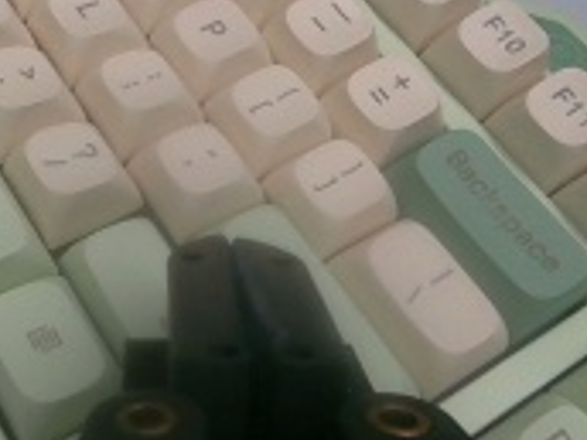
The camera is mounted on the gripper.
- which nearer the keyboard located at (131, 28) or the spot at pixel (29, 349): The spot at pixel (29, 349)
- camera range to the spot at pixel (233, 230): 5 inches
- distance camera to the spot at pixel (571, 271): 5 inches
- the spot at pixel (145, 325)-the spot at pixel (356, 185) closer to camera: The spot at pixel (145, 325)
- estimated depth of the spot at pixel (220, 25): 6 inches
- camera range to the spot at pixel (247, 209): 5 inches
